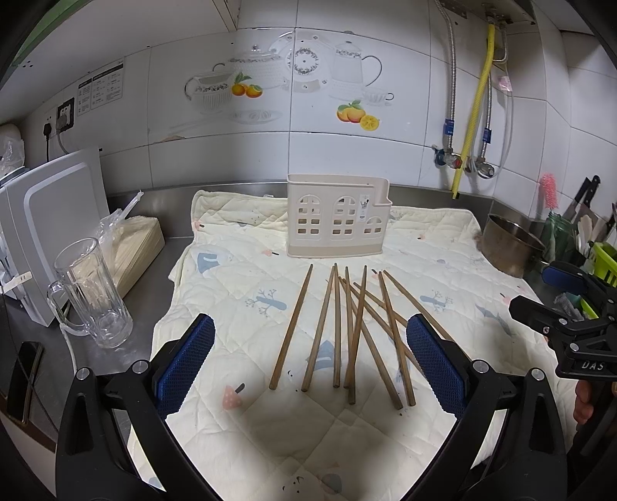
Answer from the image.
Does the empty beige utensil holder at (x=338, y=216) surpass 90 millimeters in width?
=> Yes.
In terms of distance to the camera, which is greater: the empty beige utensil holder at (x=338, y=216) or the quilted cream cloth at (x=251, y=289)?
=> The empty beige utensil holder.
